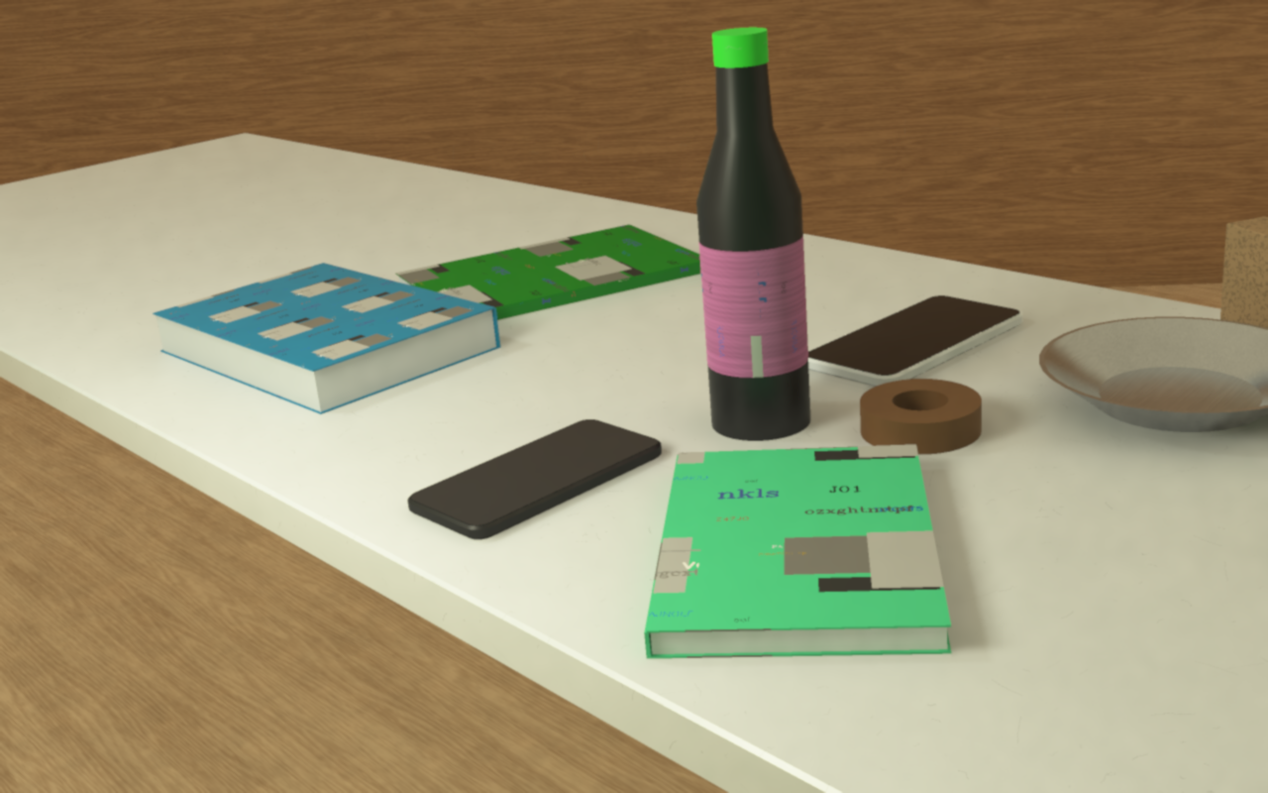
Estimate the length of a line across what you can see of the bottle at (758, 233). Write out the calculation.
Actual size ≈ 5.9 cm
Opposite edges: (699, 236), (803, 232)
Size in pixels = √((803 − 699)² + (236 − 232)²) = 104 px
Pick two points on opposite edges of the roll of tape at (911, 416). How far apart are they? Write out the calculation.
Actual size ≈ 6.7 cm
Opposite edges: (860, 416), (981, 416)
Size in pixels = 981 − 860 = 121 px
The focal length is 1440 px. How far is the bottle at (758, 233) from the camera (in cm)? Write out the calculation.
Distance from the camera = focal length × actual size ÷ size in pixels = 1440 × 5.9 ÷ 104 = 81.7 cm
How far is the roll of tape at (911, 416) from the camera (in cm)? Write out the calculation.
Distance from the camera = focal length × actual size ÷ size in pixels = 1440 × 6.7 ÷ 121 = 79.7 cm
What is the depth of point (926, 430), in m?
0.804
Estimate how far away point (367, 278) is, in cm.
113.0
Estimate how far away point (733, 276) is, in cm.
81.2
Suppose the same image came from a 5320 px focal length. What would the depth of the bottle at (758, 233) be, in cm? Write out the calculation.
Distance from the camera = focal length × actual size ÷ size in pixels = 5320 × 5.9 ÷ 104 = 301.8 cm
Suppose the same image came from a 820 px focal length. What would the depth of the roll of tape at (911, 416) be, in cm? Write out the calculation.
Distance from the camera = focal length × actual size ÷ size in pixels = 820 × 6.7 ÷ 121 = 45.4 cm
